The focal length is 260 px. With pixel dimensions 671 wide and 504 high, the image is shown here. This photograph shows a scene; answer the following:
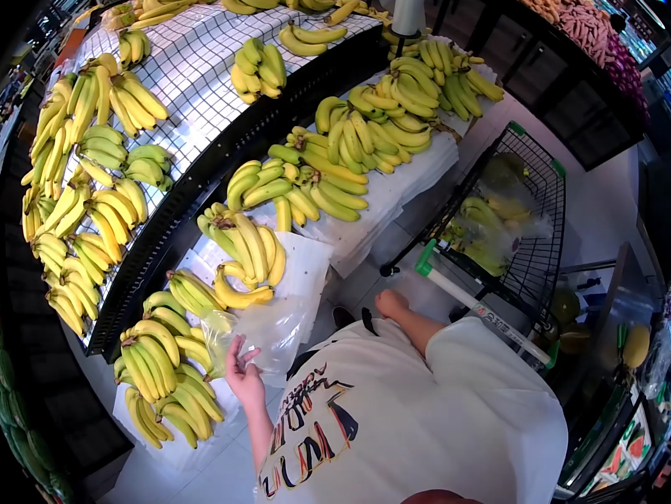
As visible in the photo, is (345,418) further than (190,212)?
No

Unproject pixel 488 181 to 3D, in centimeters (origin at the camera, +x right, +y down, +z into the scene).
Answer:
(63.3, -29.9, 91.2)

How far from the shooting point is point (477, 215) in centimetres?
96.5

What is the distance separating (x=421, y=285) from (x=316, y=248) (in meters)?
1.01

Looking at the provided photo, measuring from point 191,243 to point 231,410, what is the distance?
60.8cm

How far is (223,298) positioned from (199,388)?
32.2 centimetres

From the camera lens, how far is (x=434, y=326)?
0.58 metres

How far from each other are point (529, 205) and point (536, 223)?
273mm

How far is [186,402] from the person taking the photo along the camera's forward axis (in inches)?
26.08

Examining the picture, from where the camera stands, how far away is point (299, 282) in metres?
0.66

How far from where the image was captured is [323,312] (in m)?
1.49

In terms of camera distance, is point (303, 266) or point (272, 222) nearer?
point (303, 266)

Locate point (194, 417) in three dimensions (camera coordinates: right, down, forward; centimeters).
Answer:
(-48.9, 54.9, 64.4)

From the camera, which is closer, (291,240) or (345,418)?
(345,418)

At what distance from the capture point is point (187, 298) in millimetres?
698

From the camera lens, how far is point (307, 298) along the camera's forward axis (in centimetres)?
66.4

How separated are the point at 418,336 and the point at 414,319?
0.06m

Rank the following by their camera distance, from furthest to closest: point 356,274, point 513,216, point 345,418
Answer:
point 356,274
point 513,216
point 345,418

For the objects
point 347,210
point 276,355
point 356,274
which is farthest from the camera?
point 356,274

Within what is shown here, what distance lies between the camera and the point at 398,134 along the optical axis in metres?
0.78

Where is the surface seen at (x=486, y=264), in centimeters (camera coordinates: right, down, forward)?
(65.0, 5.4, 97.8)

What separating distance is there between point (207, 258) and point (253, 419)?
22.29 inches

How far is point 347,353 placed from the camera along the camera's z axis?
0.41 meters
